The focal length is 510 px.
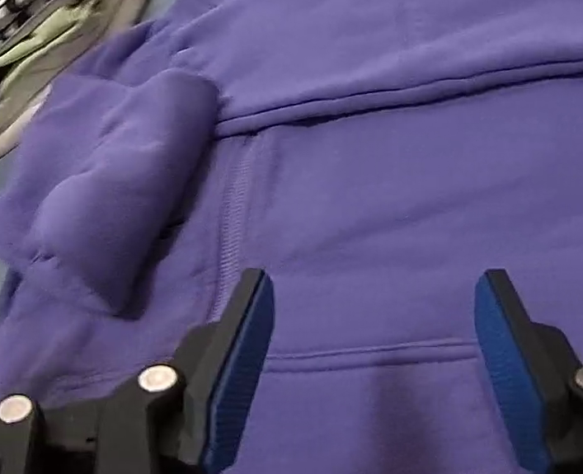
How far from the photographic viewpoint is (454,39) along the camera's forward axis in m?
0.242

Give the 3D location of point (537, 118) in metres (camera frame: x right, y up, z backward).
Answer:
(0.106, 0.049, -0.195)

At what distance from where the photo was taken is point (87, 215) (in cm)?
25.8

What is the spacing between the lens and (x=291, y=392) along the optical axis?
0.195 metres

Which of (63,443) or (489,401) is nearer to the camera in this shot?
(63,443)

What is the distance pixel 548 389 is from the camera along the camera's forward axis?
7.3 cm

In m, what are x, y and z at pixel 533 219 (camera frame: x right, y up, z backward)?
(0.091, 0.004, -0.176)

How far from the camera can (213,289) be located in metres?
0.246

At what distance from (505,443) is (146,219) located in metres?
0.207

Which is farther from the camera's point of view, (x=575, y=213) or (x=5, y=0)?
(x=5, y=0)

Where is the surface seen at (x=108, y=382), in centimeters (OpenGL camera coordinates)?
(-9.6, -7.8, -24.4)

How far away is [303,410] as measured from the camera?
0.616 feet

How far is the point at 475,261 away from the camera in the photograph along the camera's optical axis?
0.182 meters

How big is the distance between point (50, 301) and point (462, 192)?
10.68 inches

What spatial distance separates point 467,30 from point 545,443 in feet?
0.760

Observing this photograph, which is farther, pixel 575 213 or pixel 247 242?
pixel 247 242

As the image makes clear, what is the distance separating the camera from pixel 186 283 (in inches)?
10.12

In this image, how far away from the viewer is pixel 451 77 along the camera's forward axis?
227 millimetres

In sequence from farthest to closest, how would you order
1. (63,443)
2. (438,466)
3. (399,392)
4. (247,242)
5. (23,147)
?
1. (23,147)
2. (247,242)
3. (399,392)
4. (438,466)
5. (63,443)

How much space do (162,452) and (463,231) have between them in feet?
0.497

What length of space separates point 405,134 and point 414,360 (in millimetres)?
111

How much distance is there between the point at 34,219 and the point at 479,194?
0.994 feet

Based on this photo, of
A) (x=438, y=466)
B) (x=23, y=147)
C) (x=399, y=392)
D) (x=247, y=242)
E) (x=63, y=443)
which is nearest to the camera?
(x=63, y=443)
